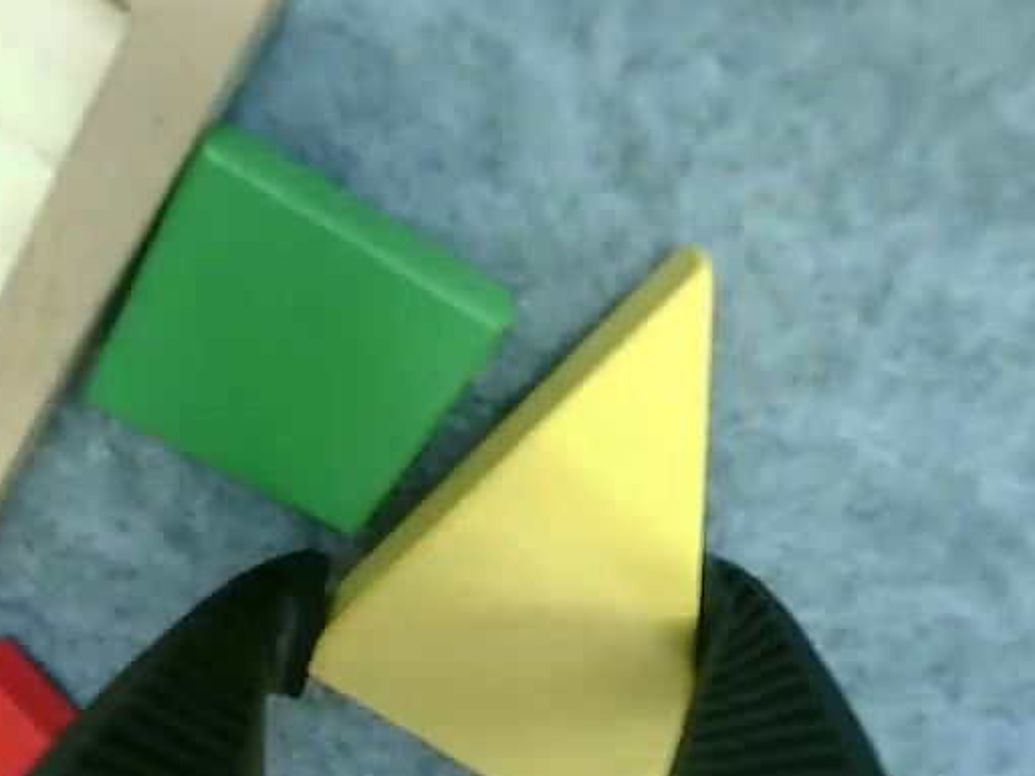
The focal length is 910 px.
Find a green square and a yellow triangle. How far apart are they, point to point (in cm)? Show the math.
Green square: at (291, 333), depth ≈ 9.3 cm
Yellow triangle: at (555, 547), depth ≈ 9.9 cm
Offset across the image ≈ 3.6 cm
Depth offset = 9.9 - 9.3 = 0.6 cm
Distance = √(offset across the image² + depth offset²) = √(3.6² + 0.6²) = 3.6 cm
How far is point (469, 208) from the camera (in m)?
0.09
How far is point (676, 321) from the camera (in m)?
0.08
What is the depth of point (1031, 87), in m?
0.08
